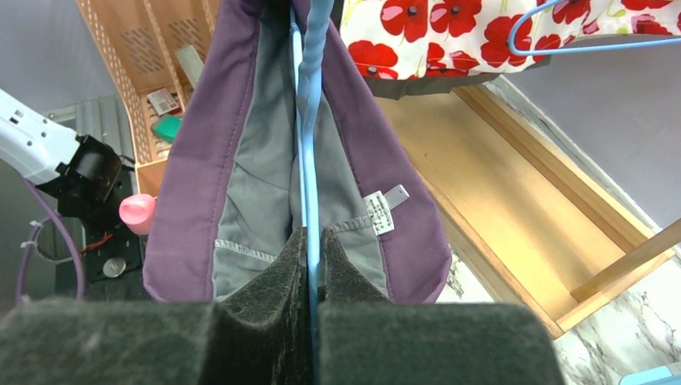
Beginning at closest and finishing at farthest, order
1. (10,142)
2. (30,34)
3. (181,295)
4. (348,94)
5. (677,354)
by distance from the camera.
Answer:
(181,295), (348,94), (10,142), (677,354), (30,34)

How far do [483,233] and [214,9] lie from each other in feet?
1.873

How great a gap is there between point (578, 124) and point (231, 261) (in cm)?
69.9

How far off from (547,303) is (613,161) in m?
0.304

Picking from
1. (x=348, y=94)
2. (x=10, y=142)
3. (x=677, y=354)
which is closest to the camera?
(x=348, y=94)

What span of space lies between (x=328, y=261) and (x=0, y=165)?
0.761m

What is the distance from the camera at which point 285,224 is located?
0.221m

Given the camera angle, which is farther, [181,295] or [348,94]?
[348,94]

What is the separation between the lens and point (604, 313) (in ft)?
1.697

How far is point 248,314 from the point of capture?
0.230ft

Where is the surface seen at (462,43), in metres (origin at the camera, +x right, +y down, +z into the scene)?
(0.146, -0.179, 0.451)

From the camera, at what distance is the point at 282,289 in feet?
0.279

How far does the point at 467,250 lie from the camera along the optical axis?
20.96 inches

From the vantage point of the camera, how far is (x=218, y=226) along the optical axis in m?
0.212

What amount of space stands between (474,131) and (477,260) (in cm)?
27.5

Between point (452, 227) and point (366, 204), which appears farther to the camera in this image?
point (452, 227)

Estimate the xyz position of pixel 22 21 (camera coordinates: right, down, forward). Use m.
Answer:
(-0.494, -0.266, 0.564)

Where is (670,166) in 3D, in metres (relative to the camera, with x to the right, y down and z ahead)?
(0.490, -0.039, 0.564)

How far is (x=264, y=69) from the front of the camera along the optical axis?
0.218m

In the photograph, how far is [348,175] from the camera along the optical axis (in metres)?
0.217

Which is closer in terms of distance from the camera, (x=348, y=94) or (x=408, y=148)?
(x=348, y=94)

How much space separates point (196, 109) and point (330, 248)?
0.142 metres

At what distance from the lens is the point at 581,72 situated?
641mm
